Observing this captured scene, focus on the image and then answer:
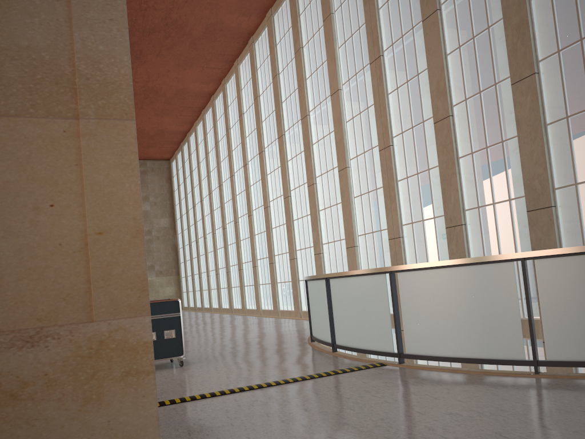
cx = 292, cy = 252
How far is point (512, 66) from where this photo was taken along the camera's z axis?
13758 millimetres

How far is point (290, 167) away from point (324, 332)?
17.6 meters

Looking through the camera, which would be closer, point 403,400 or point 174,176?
point 403,400

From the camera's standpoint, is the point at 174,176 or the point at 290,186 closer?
the point at 290,186

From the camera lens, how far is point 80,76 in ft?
17.0

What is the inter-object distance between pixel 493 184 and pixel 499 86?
2.77m

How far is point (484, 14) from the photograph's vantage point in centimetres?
1471

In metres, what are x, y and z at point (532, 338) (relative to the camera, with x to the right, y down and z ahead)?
(3.43, 1.23, 7.23)

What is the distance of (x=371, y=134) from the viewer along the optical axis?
20517 millimetres

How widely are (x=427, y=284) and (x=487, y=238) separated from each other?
766cm

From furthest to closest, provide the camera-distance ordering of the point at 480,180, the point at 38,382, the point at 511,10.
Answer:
the point at 480,180
the point at 511,10
the point at 38,382

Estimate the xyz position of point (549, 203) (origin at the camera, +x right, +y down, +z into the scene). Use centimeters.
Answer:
(660, -125, 1296)

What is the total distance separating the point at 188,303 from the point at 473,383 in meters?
50.0

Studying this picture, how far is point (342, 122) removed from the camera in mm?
22324

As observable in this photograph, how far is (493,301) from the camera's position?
25.0ft

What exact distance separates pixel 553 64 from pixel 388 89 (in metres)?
7.24

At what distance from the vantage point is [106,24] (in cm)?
534

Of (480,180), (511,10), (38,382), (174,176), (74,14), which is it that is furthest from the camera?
(174,176)

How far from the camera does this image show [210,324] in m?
24.6

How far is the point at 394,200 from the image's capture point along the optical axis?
62.7 ft

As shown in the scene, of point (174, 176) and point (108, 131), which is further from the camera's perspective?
point (174, 176)

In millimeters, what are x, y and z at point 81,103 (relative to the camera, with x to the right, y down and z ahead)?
(-2159, -1522, 5169)

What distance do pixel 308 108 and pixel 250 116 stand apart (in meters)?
8.95
